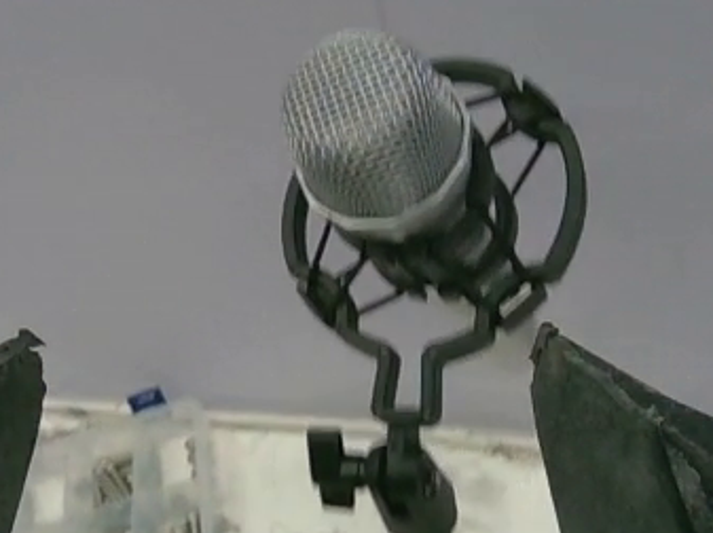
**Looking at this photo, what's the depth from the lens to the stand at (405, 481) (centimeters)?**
Looks like 23.0 centimeters.

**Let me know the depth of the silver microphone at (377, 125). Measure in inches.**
Depth: 7.8 inches.

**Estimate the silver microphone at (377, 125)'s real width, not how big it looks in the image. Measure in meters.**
My estimate is 0.047 meters.

